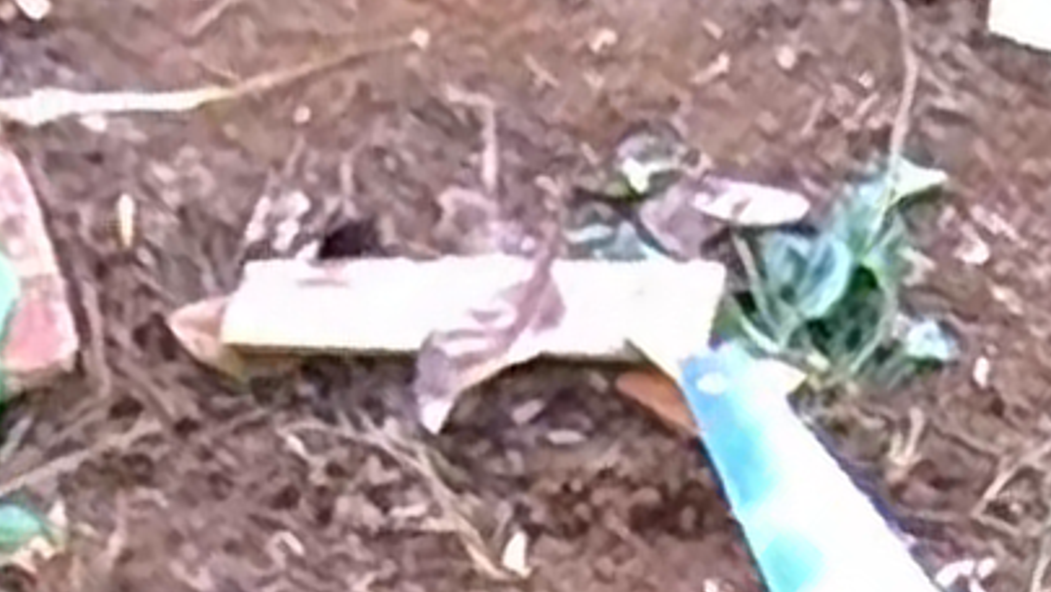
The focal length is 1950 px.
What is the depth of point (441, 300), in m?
0.82
